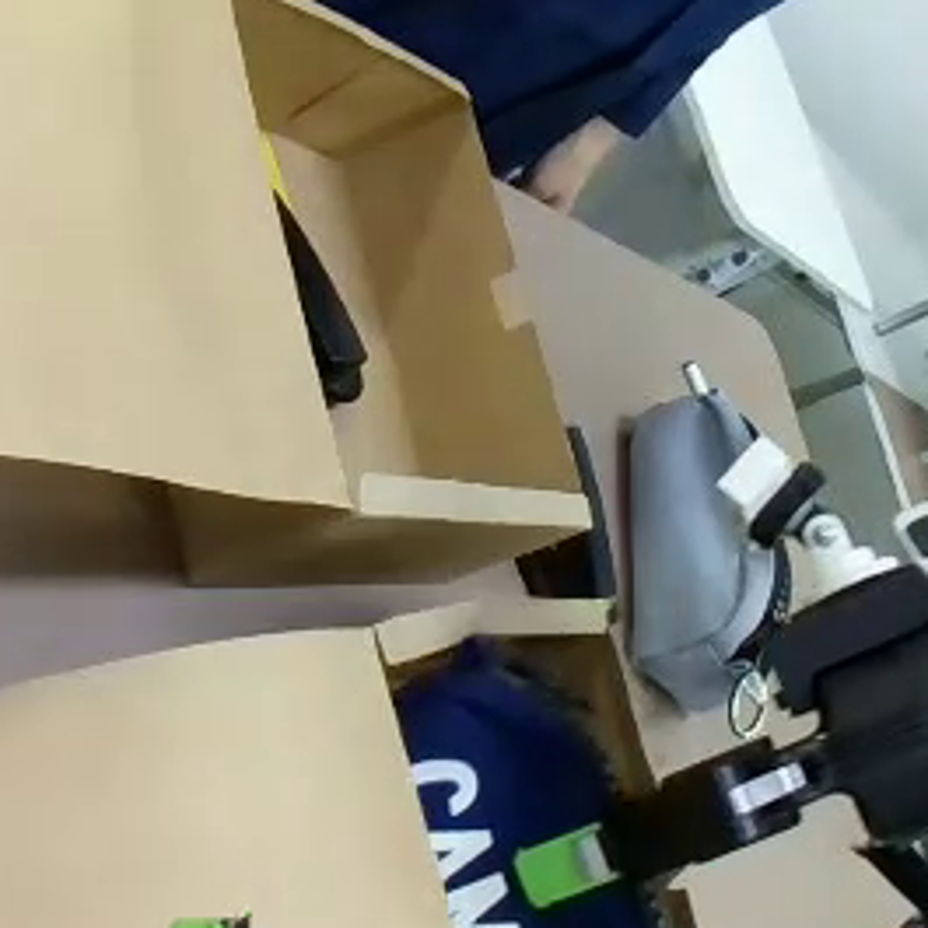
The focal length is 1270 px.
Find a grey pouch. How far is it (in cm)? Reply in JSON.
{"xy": [705, 583], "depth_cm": 76.1}
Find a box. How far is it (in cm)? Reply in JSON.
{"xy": [96, 71], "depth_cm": 35.2}
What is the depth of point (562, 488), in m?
0.593
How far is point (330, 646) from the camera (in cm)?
40.2
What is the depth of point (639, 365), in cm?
91.7
